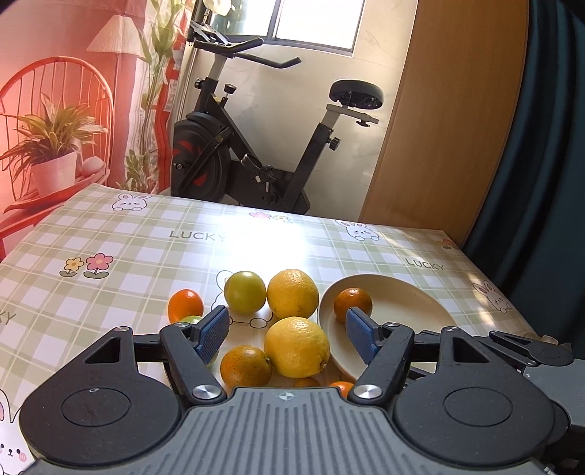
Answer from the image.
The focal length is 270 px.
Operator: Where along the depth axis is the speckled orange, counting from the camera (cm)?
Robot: 19.9 centimetres.
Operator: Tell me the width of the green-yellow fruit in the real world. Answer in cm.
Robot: 4.4 centimetres.
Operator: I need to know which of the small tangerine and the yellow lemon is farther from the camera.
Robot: The small tangerine.
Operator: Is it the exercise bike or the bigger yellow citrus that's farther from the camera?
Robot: The exercise bike.
